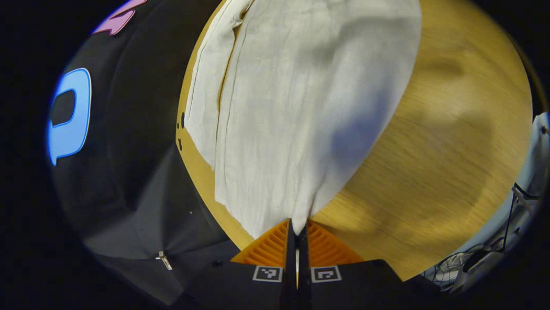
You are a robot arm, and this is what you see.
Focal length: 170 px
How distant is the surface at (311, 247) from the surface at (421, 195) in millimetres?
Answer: Around 76 mm
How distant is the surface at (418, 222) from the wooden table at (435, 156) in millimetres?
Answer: Around 48 mm
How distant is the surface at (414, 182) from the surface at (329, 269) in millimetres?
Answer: Around 70 mm
